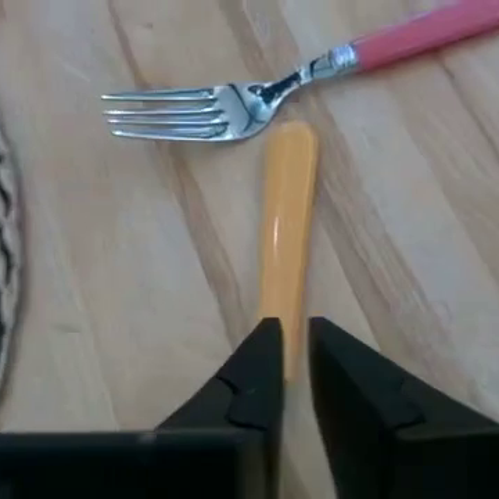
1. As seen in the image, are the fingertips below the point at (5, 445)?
no
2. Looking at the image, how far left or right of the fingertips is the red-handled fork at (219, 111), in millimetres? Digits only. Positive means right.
-22
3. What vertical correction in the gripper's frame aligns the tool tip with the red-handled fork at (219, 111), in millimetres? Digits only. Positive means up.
48
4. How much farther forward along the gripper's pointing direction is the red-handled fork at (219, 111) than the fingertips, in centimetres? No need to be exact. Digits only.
9
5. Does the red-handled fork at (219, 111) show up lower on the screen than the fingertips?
no
